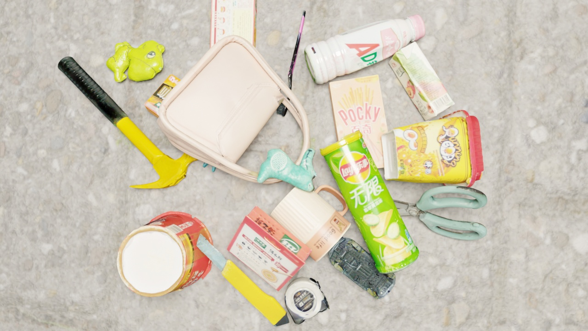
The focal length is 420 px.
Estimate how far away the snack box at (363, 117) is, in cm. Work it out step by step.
Endpoints: (363, 76), (378, 168)
Actual size ~ 15.7 cm
Size in the image = sqrt((378 - 363)**2 + (168 - 76)**2) = 93 px
Depth = focal length * actual size / size in the image = 420 * 15.7 / 93 = 70.9 cm
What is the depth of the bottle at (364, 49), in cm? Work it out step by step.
Endpoints: (308, 67), (425, 27)
Actual size ~ 20.5 cm
Size in the image = sqrt((425 - 308)**2 + (67 - 27)**2) = 124 px
Depth = focal length * actual size / size in the image = 420 * 20.5 / 124 = 69.4 cm
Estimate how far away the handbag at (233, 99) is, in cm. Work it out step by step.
Endpoints: (198, 61), (300, 163)
Actual size ~ 23.2 cm
Size in the image = sqrt((300 - 198)**2 + (163 - 61)**2) = 144 px
Depth = focal length * actual size / size in the image = 420 * 23.2 / 144 = 67.7 cm
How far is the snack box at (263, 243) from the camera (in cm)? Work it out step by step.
Endpoints: (240, 224), (298, 271)
Actual size ~ 11.8 cm
Size in the image = sqrt((298 - 240)**2 + (271 - 224)**2) = 75 px
Depth = focal length * actual size / size in the image = 420 * 11.8 / 75 = 66.1 cm
